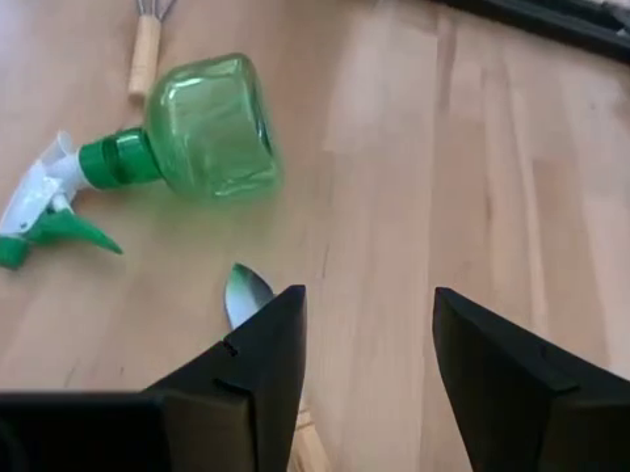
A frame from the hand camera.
Counting pixel rows from the top of the image, which of the wooden tool handle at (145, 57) or the green sprayer bottle at (200, 146) has the lower row index?
the wooden tool handle
If the wooden tool handle and the silver-bladed trowel exchange spots in this image, where does the silver-bladed trowel sit relative to the wooden tool handle, left or right?
left
If the silver-bladed trowel got shoved away from the wooden tool handle, would it move to the right from the camera's view?
yes
If the photo were rotated 90 degrees clockwise, which would be further right: the green sprayer bottle at (200, 146) or the wooden tool handle?
the wooden tool handle
